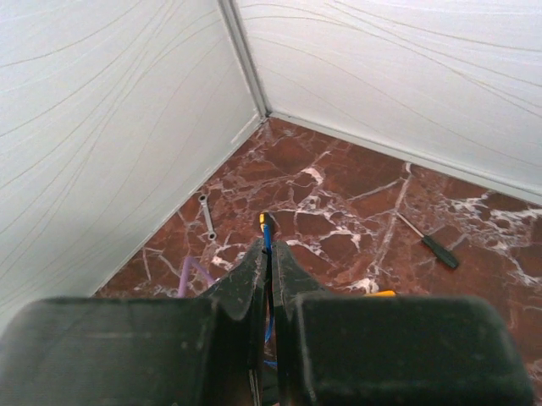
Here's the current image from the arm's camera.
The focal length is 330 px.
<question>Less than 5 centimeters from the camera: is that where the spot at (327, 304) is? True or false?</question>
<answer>true</answer>
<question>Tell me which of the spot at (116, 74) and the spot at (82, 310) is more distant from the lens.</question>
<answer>the spot at (116, 74)</answer>
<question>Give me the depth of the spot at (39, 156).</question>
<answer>58.7 centimeters</answer>
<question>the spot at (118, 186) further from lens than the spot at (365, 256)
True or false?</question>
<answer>true</answer>
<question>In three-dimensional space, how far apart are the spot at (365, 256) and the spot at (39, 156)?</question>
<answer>61.6 centimeters</answer>
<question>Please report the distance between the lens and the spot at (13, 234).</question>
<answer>60.8 centimeters</answer>
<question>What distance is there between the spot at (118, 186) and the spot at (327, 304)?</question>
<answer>77.6 centimeters</answer>
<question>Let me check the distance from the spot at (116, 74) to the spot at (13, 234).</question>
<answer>35.4 centimeters</answer>
